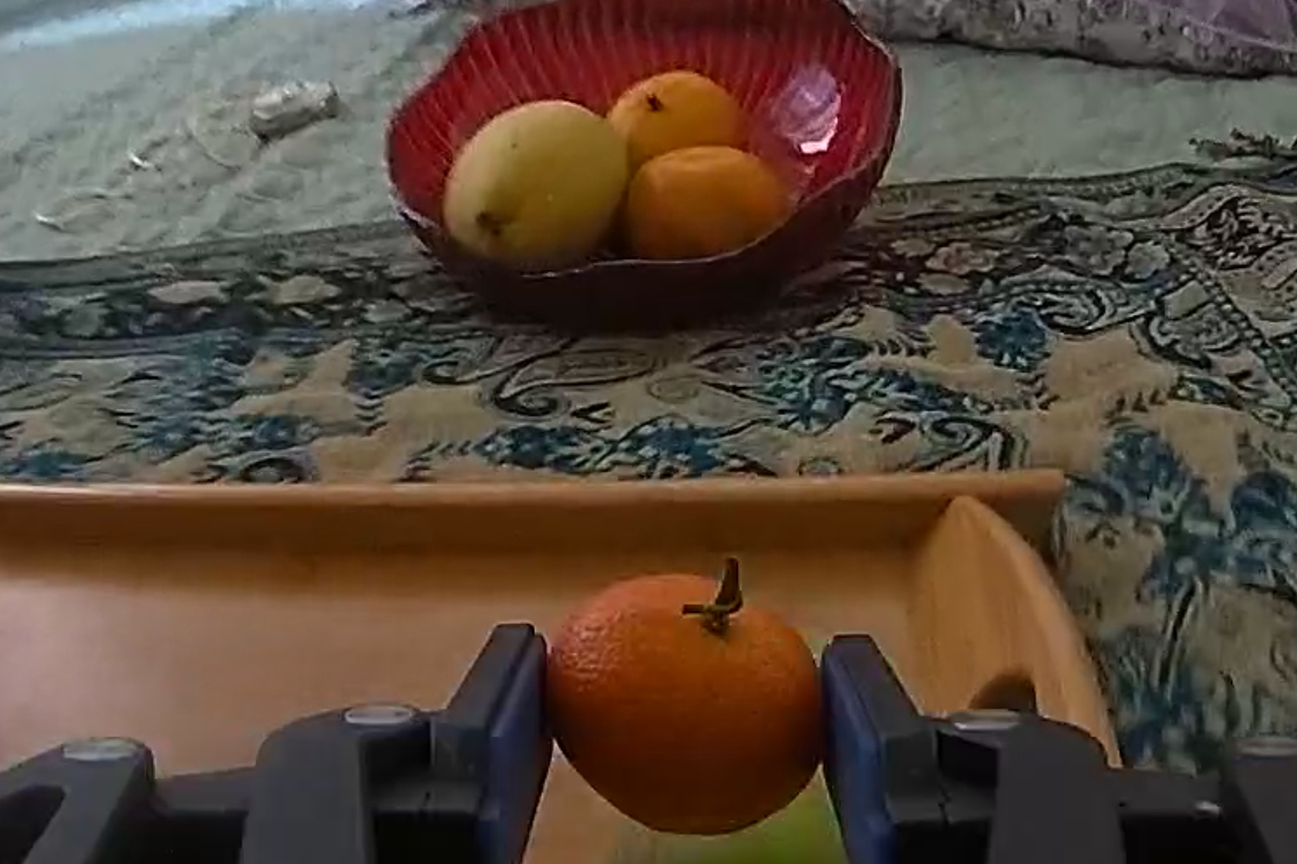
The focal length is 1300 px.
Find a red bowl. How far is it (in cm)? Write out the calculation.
Pixel: (822, 93)
Endpoints: (412, 226), (900, 77)
Size in pixels = √((900 - 412)² + (226 - 77)²) = 510 px
True size ≈ 21.4 cm
Depth = focal length · true size / size in pixels = 1300 · 21.4 / 510 = 54.5 cm
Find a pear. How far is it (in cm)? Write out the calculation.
Pixel: (531, 194)
Endpoints: (456, 155), (616, 209)
Size in pixels = √((616 - 456)² + (209 - 155)²) = 169 px
True size ≈ 6.9 cm
Depth = focal length · true size / size in pixels = 1300 · 6.9 / 169 = 53.1 cm
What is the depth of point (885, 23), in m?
0.844
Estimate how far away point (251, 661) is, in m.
0.326
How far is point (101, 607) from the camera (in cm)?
34.9
